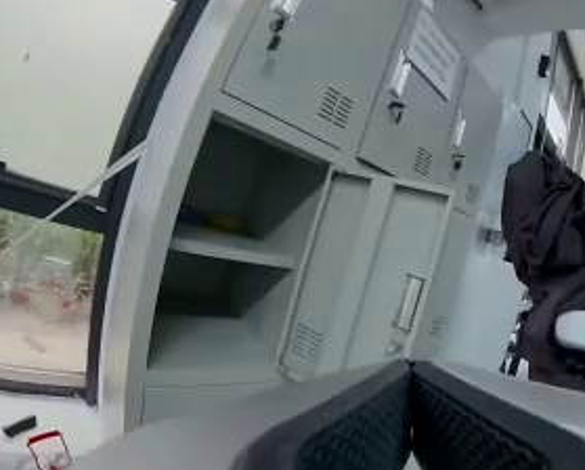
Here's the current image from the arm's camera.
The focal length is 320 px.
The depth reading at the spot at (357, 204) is 56.1 centimetres.
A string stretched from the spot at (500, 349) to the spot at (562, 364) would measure 120.7 centimetres.
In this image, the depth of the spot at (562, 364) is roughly 15.1 centimetres.
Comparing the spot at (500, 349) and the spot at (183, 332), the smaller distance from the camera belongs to the spot at (183, 332).
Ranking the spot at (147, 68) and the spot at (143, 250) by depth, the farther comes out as the spot at (147, 68).
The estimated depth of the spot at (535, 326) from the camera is 17.2 centimetres.
